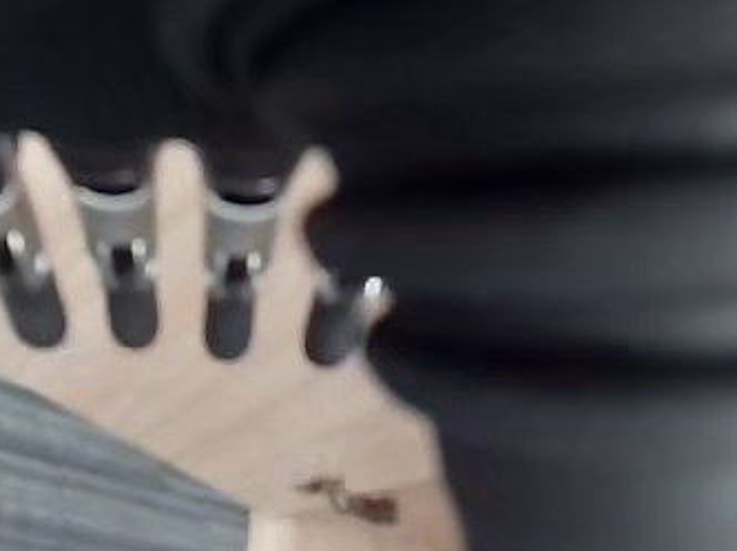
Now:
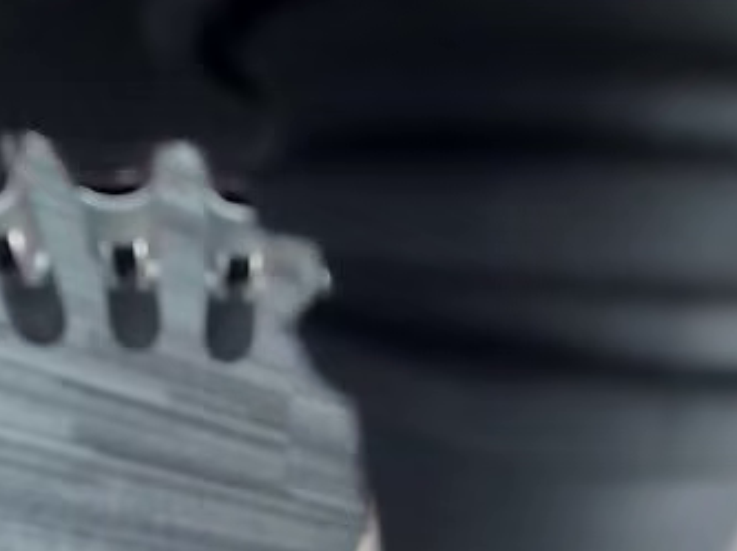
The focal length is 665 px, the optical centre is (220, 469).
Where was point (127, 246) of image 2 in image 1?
on the gripper
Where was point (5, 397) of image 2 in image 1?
out of view
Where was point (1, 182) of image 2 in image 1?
on the gripper
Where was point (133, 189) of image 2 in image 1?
on the gripper
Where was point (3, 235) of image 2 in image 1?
on the gripper
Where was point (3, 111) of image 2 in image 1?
on the gripper
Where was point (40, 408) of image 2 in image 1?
out of view
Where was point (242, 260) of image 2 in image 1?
on the gripper
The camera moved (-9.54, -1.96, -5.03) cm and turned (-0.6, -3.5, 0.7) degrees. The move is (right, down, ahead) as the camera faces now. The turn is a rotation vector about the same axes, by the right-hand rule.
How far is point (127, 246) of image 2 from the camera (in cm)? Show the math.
In image 1: it moves with the camera, so can't triangulate
Depth by eye ≈ 13.2 cm
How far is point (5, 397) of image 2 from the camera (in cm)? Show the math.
In image 1: out of view, so can't triangulate
Depth by eye ≈ 62.5 cm
